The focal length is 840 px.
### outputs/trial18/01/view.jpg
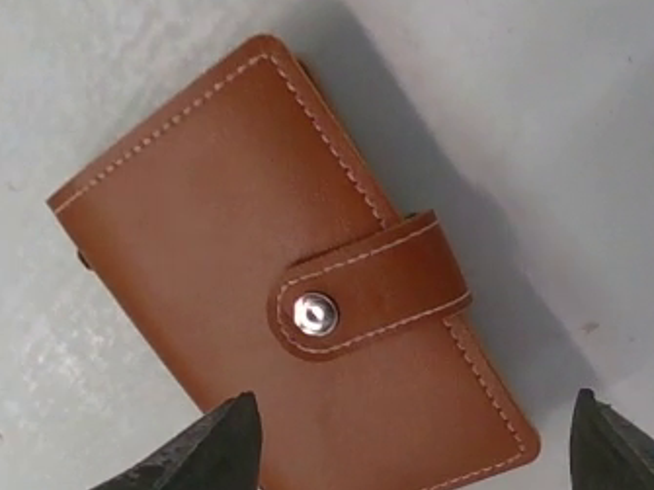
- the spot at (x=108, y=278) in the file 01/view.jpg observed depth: 19.9 cm
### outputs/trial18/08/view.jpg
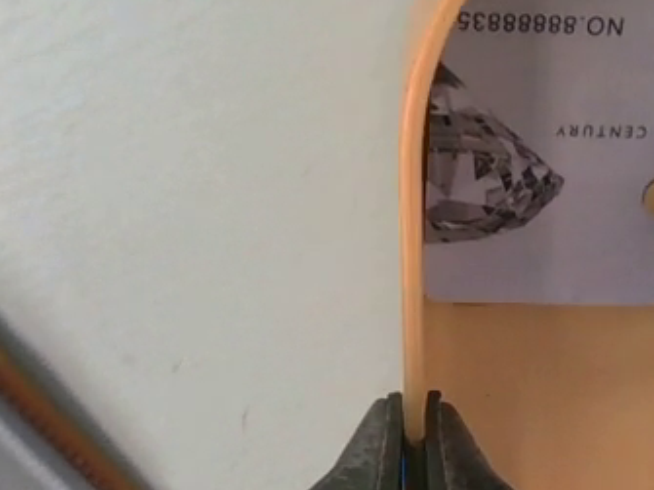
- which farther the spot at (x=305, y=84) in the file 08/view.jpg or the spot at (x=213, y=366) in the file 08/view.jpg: the spot at (x=213, y=366) in the file 08/view.jpg
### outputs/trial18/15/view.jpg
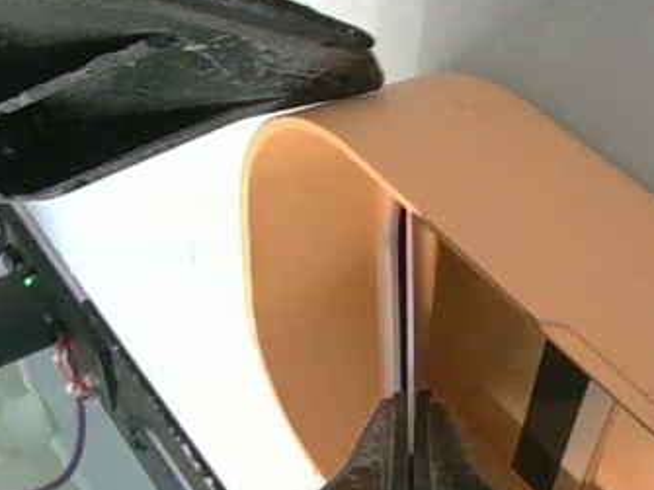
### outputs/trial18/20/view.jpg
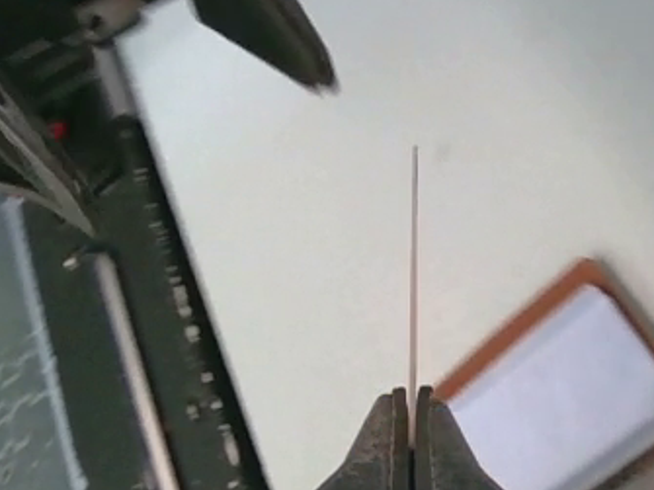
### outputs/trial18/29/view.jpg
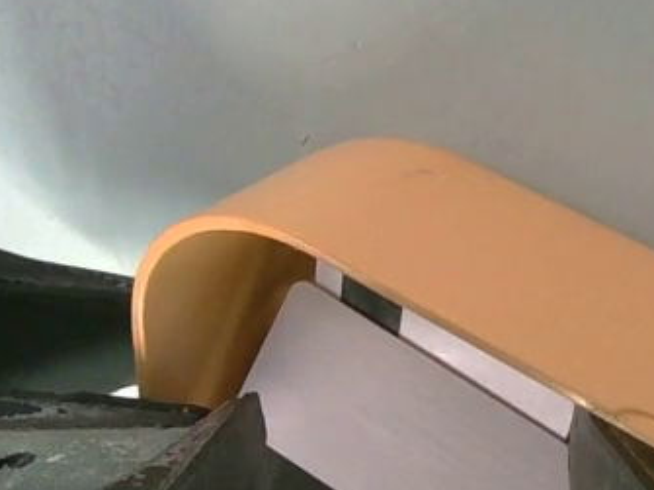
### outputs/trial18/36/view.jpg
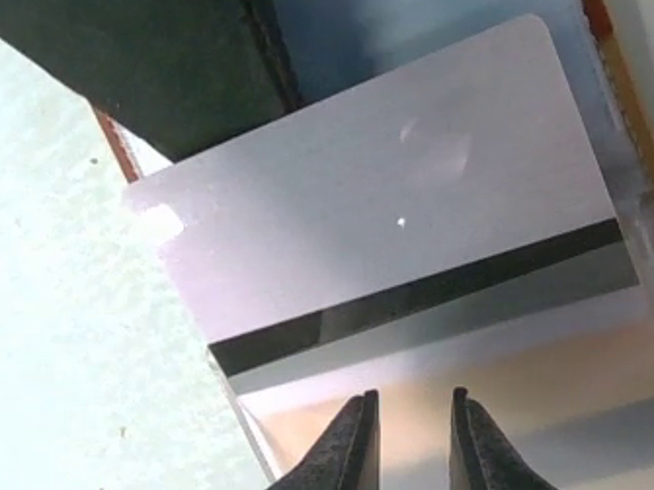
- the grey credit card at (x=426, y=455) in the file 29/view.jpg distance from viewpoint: 15.3 cm
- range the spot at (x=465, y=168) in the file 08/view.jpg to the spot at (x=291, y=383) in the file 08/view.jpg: 6.0 cm
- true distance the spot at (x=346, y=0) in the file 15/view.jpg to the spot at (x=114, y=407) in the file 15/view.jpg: 48.2 cm
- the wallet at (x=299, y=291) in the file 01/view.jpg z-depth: 17.7 cm
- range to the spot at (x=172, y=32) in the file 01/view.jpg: 19.0 cm
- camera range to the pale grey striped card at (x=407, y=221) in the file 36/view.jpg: 14.9 cm
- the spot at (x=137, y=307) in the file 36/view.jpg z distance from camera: 19.9 cm
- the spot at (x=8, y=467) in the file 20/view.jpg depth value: 57.6 cm
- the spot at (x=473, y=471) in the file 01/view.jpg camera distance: 18.2 cm
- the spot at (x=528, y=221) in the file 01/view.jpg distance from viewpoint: 17.6 cm
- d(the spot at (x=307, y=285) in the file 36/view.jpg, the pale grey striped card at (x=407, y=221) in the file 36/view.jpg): 2.4 cm
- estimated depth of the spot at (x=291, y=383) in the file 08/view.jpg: 17.1 cm
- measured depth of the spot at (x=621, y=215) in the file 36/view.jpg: 14.2 cm
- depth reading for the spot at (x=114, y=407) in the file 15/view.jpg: 62.2 cm
